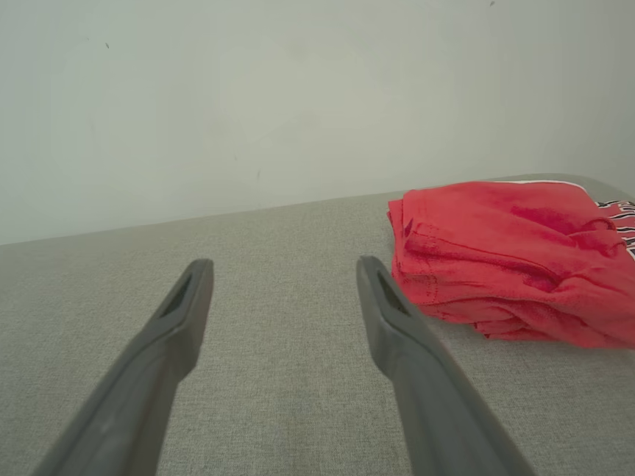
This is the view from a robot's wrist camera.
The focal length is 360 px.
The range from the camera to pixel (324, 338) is 27.3 cm.
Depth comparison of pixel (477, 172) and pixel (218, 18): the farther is pixel (477, 172).
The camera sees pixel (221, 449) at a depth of 21.0 cm.
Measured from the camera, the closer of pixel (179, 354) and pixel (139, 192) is pixel (179, 354).
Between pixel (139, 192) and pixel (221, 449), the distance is 59.0 cm.
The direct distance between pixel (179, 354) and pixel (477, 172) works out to 66.4 cm.
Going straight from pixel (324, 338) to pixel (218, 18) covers 51.7 cm.
